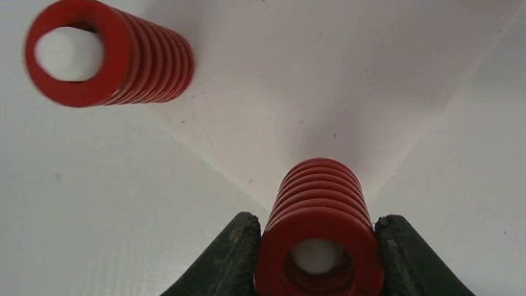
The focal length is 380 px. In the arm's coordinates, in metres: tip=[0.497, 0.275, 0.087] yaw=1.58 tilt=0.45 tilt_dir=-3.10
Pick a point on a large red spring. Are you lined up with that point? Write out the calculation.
Large red spring: pixel (321, 205)
Spot straight below the gripper: (310, 234)
Error right in the image ≈ 0.002 m
Error up in the image ≈ 0.010 m
Image right, in the arm's axes = (cos(yaw), sin(yaw)) = (cos(1.58), sin(1.58)) = (-0.009, 1.000)
Image up, in the arm's axes = (-sin(yaw), cos(yaw)) = (-1.000, -0.009)
Move = error right × image right + error up × image up = 0.002 × (-0.009, 1.000) + 0.010 × (-1.000, -0.009) = (-0.010, 0.002) m
Target = tip + move = (0.497, 0.275) + (-0.010, 0.002) = (0.487, 0.277) m
Distance to move = √((-0.010)² + 0.002²) = 0.010 m
Lined up (within 0.02 m)? 0.010 < 0.02, so yes
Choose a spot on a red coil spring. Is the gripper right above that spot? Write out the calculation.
Red coil spring: pixel (148, 62)
Spot straight below the gripper: (310, 234)
Error right in the image ≈ -0.050 m
Error up in the image ≈ 0.045 m
Image right, in the arm's axes = (cos(yaw), sin(yaw)) = (cos(1.58), sin(1.58)) = (-0.009, 1.000)
Image up, in the arm's axes = (-sin(yaw), cos(yaw)) = (-1.000, -0.009)
Move = error right × image right + error up × image up = -0.050 × (-0.009, 1.000) + 0.045 × (-1.000, -0.009) = (-0.045, -0.050) m
Target = tip + move = (0.497, 0.275) + (-0.045, -0.050) = (0.452, 0.225) m
Distance to move = √((-0.045)² + (-0.050)²) = 0.067 m
Lined up (within 0.02 m)? 0.067 ≥ 0.02, so no
